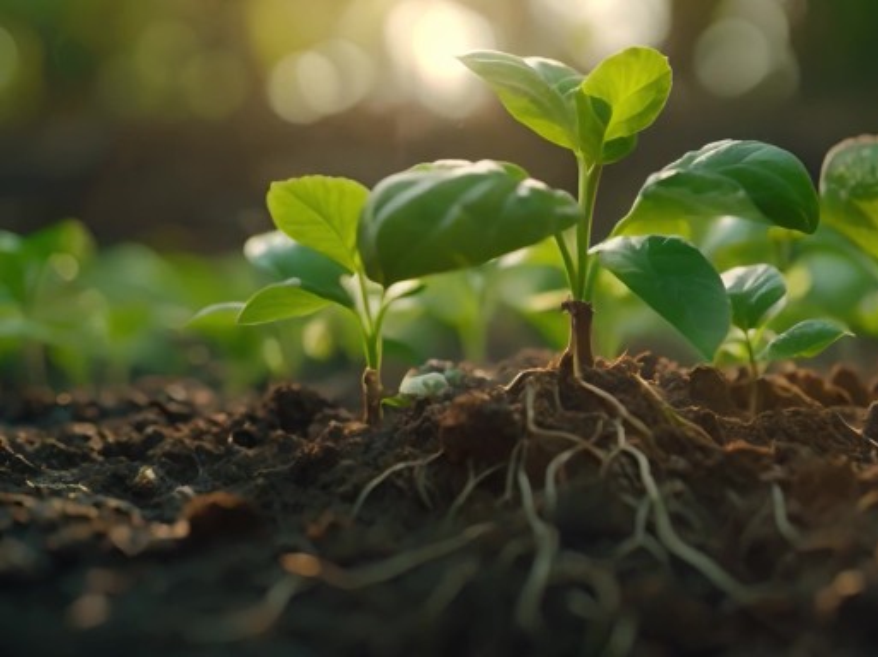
Which of these two is further from the camera: the white root at pixel 538,562, the point at 558,106? Reply in plain English.
Of the white root at pixel 538,562 and the point at 558,106, the one sitting further away is the point at 558,106.
i need the depth for the exposed root at pixel 326,575
Reply in plain English.
The distance from the camera to the exposed root at pixel 326,575 is 0.377 meters.
Is the tall seedling at pixel 659,202 out past 0.7 meters from the camera?
No
Estimate how far from the lens the green leaf at pixel 456,218 is. Reply in plain English.
Judging by eye, the green leaf at pixel 456,218 is 0.394 meters from the camera.
